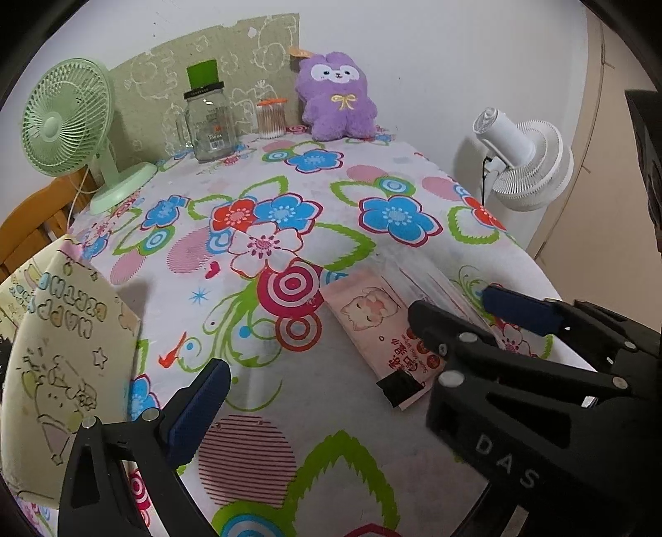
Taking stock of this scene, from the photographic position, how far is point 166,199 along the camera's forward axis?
0.294 meters

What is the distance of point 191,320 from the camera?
16.5cm

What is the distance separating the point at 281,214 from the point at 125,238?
21.5cm

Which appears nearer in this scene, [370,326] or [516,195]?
[370,326]

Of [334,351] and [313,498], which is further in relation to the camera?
[334,351]

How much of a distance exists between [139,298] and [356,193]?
245 mm

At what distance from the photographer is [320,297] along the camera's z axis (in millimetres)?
176

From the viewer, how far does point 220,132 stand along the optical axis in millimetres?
337

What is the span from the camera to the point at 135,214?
0.278m

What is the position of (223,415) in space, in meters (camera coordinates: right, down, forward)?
(-0.063, 0.073, 0.123)

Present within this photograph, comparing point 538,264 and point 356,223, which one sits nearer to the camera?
point 356,223

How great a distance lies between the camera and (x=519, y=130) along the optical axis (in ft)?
1.313

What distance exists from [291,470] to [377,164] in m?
0.354

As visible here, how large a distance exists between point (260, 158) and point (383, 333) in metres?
0.343

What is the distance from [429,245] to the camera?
209mm

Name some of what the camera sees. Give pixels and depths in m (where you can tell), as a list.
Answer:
- cotton-swab pot (271, 118): 0.392 m
- glass jar (209, 120)
- green desk fan (66, 124)
- white fan (526, 165): 0.437 m
- pale yellow printed gift bag (62, 351)

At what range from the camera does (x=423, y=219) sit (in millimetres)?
234

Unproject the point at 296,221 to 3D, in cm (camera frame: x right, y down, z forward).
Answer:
(-3.5, -6.3, 23.3)
